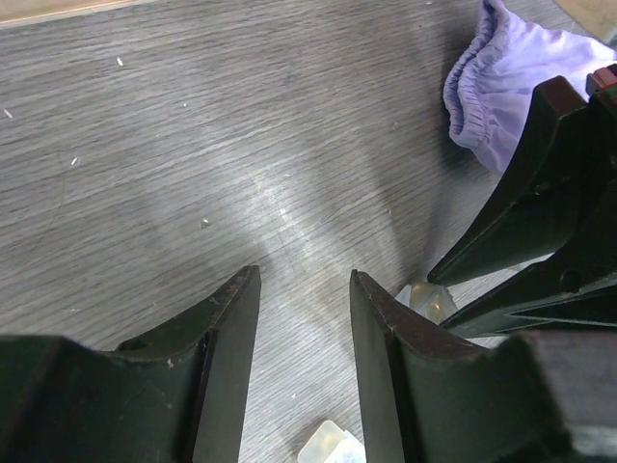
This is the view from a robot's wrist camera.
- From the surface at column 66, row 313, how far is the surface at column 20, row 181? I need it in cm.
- about 5.1cm
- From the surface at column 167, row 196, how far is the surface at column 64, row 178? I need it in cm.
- about 3.7cm
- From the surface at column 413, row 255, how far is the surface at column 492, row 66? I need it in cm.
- about 11.8cm
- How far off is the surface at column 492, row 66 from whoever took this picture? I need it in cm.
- about 21.6cm
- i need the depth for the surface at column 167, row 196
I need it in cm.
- about 15.8cm
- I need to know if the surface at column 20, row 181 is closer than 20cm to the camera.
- yep
